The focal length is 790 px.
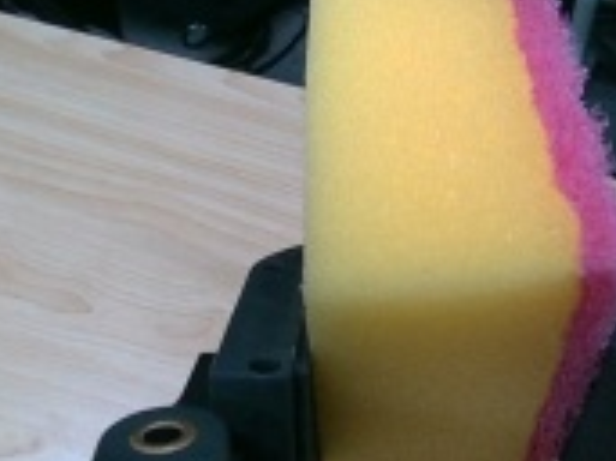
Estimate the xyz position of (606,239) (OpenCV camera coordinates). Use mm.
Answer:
(28, 1, 71)

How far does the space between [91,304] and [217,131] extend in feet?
0.400

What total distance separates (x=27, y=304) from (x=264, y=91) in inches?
6.85

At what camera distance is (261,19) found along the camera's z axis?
1724 millimetres

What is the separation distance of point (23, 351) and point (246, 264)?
9.1 centimetres

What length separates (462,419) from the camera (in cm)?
8.3

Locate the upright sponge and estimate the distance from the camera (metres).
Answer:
[441, 271], 0.072 metres

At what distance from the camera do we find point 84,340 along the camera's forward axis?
11.79 inches

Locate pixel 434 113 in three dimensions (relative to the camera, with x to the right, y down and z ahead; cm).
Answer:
(1.4, -1.2, 8.4)

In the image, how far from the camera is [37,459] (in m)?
0.262

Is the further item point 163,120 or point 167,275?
point 163,120

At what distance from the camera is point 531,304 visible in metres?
0.072

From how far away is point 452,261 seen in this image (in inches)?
2.85

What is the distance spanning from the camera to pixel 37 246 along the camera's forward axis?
0.339 metres

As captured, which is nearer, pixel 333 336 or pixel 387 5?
pixel 333 336

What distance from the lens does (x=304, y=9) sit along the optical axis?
5.935ft

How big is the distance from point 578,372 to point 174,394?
0.721 feet

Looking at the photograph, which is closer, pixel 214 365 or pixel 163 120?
pixel 214 365
